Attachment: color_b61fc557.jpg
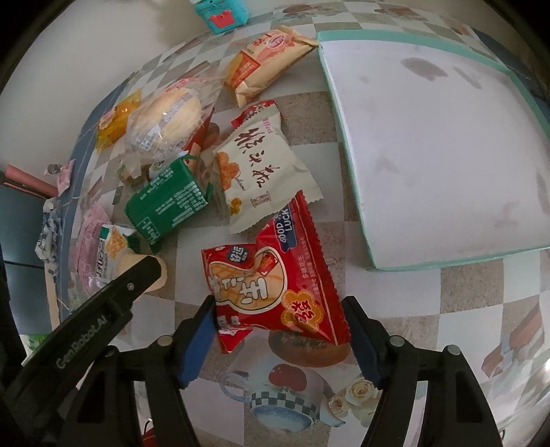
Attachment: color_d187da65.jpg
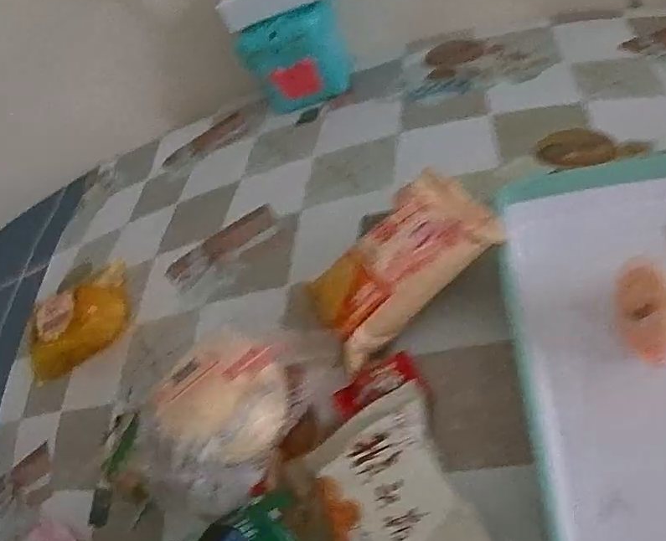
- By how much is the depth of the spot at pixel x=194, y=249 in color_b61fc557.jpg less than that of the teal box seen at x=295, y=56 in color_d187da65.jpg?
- 9.7 inches
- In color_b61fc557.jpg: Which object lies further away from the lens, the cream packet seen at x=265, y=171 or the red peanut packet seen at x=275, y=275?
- the cream packet
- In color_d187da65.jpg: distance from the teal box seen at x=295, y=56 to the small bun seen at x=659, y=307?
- 13.5 inches
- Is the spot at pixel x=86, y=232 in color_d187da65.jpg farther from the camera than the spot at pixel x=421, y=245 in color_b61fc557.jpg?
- yep
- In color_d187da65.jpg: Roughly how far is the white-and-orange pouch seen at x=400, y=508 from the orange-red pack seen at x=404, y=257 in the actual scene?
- 4.4 inches
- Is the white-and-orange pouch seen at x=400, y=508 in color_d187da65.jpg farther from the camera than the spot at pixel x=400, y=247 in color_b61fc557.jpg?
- yep
